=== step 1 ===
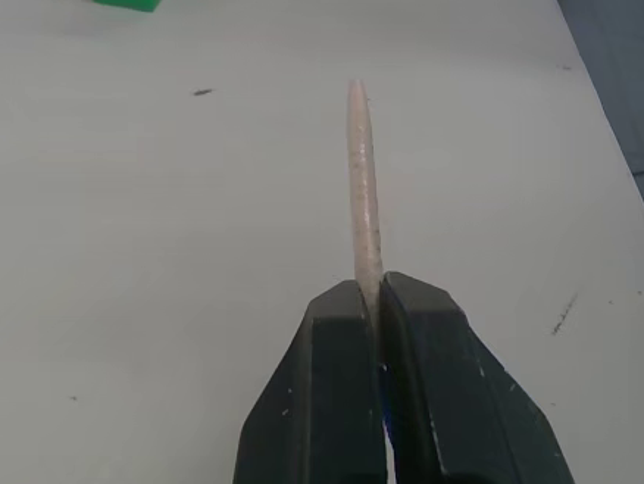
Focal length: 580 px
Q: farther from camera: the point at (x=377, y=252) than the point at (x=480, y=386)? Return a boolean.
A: true
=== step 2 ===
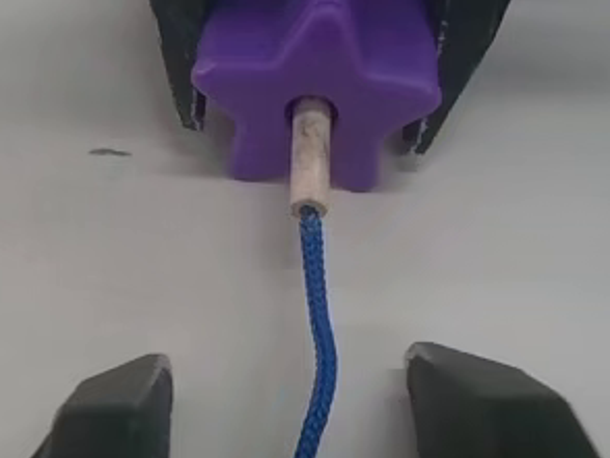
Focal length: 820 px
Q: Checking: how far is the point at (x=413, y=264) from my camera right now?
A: 4.7 inches
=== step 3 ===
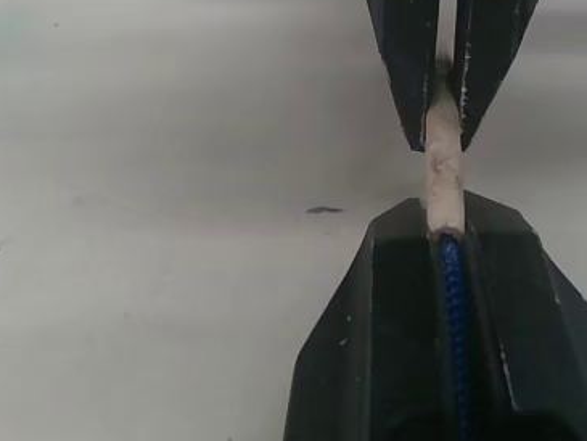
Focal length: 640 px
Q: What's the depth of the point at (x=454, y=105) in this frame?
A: 3.9 inches
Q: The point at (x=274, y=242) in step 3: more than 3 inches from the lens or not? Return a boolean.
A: true
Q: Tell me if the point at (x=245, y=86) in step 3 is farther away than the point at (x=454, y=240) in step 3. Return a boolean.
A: true
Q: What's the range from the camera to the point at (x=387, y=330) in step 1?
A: 3.3 inches
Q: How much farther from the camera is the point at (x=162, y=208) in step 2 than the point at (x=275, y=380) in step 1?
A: 1.8 inches
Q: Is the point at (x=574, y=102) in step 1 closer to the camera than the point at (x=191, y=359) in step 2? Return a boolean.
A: false
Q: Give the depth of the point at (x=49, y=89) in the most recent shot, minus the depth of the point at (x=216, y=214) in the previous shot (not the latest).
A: 1.1 inches
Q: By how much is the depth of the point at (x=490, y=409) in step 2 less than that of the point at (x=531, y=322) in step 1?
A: 4.0 inches
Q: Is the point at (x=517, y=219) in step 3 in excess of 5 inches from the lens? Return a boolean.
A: false
